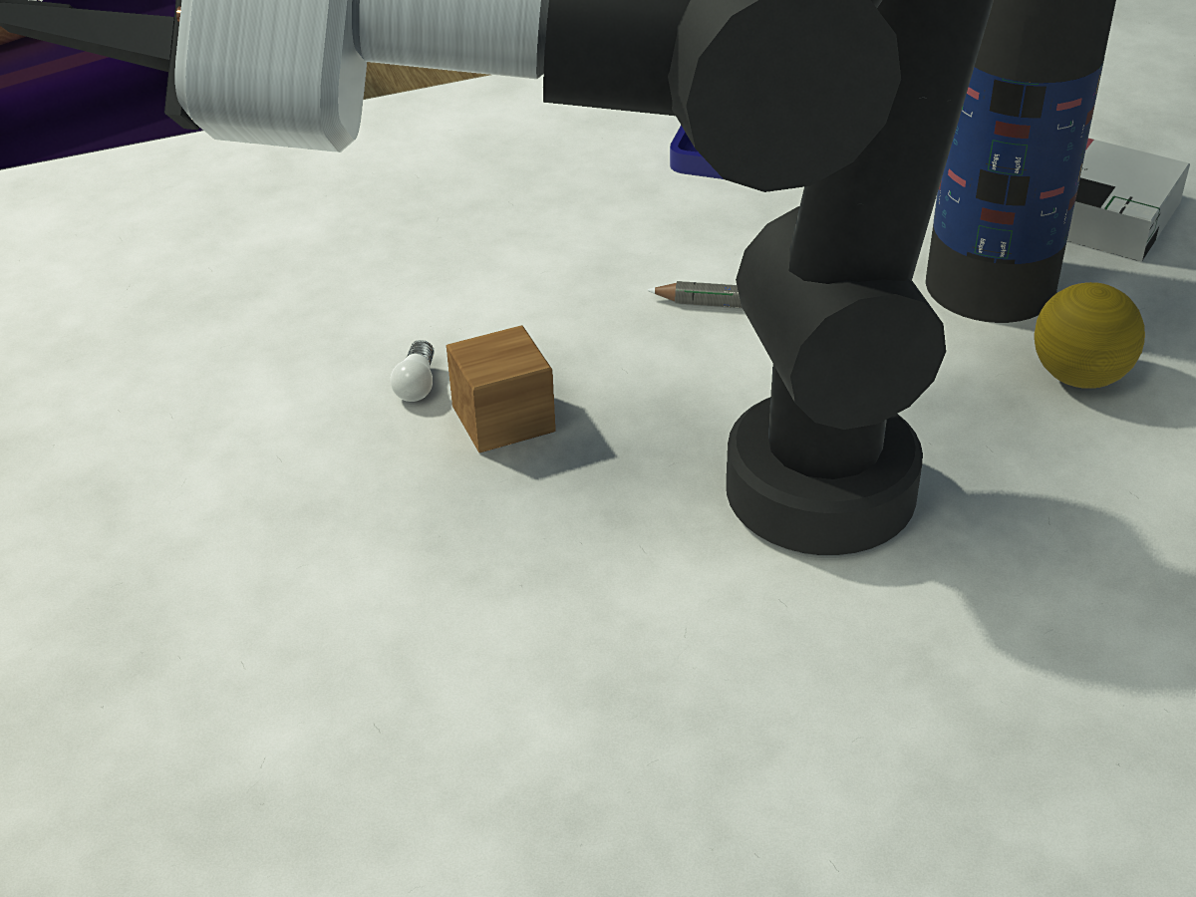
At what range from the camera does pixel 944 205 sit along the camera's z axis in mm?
866

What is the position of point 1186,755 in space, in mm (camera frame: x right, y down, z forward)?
(246, 129, 643)

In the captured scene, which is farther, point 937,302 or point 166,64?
point 937,302

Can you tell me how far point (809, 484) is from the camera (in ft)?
2.384

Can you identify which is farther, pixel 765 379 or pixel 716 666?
pixel 765 379

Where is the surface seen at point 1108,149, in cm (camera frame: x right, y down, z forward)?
(32.4, -18.9, 97.5)

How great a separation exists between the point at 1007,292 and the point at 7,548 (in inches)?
21.73

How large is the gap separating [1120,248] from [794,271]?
0.344 meters

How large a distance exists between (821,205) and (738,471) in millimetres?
148

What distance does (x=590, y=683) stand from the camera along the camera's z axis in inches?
26.80

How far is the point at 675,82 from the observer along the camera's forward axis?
1.625 feet

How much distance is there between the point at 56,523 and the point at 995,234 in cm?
52.1

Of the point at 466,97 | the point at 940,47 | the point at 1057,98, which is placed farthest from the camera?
the point at 466,97

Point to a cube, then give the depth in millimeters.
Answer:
(501,388), 783 millimeters

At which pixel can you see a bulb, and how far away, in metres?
(414,373), 0.824 metres

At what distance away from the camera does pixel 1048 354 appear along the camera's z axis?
0.815 meters

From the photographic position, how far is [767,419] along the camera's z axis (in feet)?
2.510

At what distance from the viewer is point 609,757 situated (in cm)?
64.9

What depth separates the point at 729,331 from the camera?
883 millimetres
